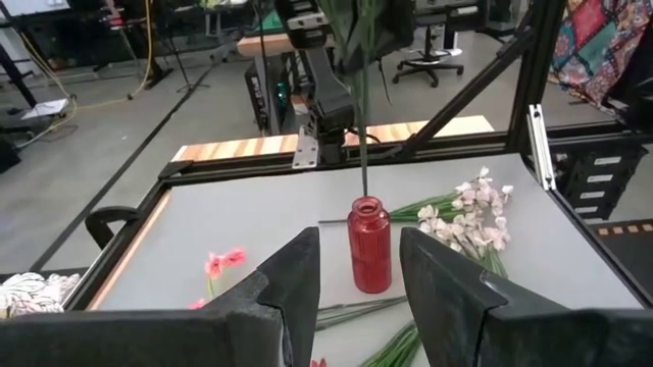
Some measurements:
Seen from the camera, in which direction would pushing the red vase at <368, 219> sideways never bring it nearer to the pink flower at <235, 256>: right or left?
Right.
In a Ken Burns effect going from the pink flower at <235, 256> to the red vase at <368, 219>, does the view drift right or left?
Right.
